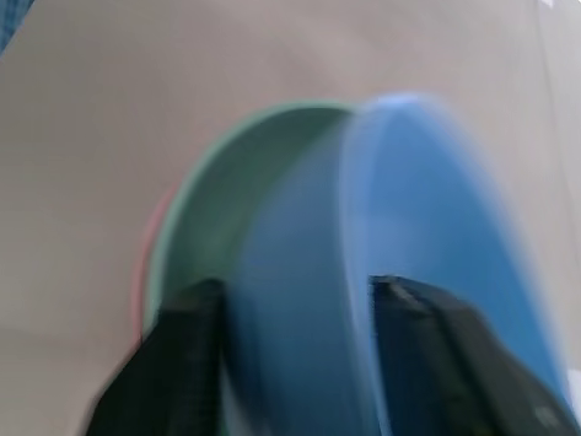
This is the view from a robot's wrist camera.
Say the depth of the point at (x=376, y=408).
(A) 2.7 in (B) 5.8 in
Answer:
(A) 2.7 in
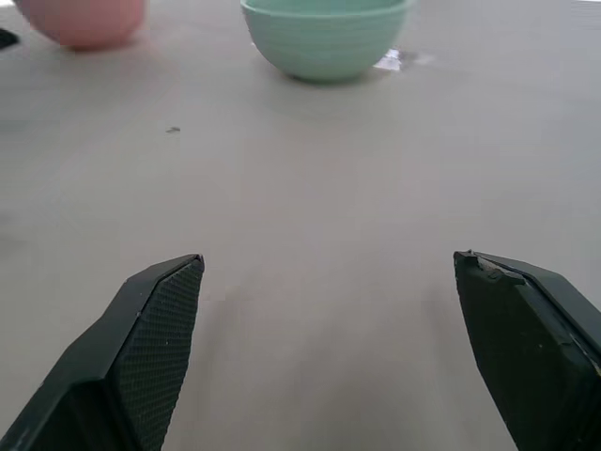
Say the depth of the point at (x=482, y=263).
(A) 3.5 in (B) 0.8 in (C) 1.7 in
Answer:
(A) 3.5 in
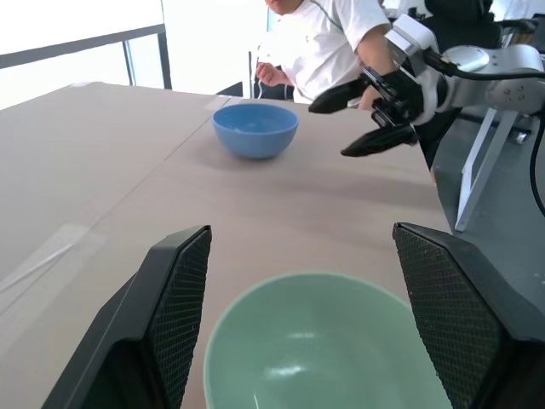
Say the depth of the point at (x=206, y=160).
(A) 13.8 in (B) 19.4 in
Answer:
(B) 19.4 in
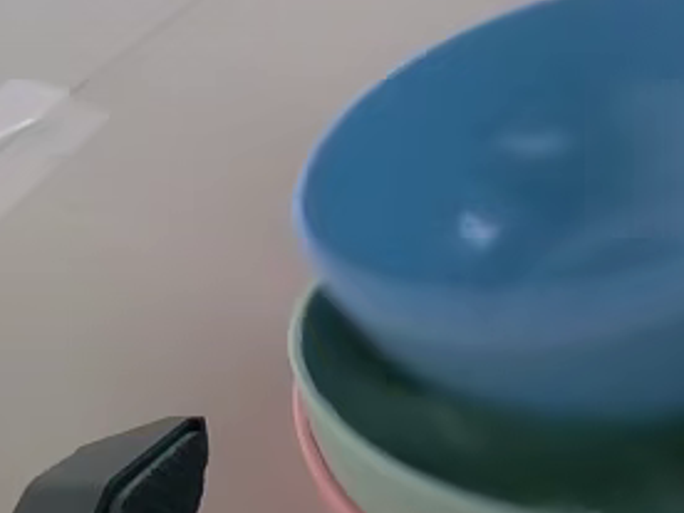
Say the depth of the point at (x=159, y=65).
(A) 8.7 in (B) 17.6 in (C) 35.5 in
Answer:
(B) 17.6 in
